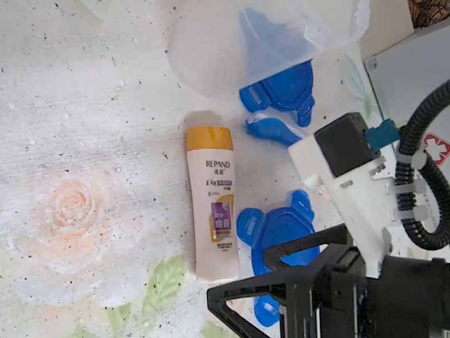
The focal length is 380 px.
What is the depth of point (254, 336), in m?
0.245
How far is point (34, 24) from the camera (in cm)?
27.0
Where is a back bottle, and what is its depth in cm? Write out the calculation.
Position in the image: (212, 203)
Edges: (191, 202), (234, 198)
Apparent size = √((234 - 191)² + (202 - 198)²) = 43 px
Real size ≈ 3.5 cm
Depth = focal length · real size / apparent size = 380 · 3.5 / 43 = 30.9 cm
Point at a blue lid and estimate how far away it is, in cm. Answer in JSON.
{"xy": [279, 231], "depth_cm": 36.0}
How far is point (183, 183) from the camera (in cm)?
32.1
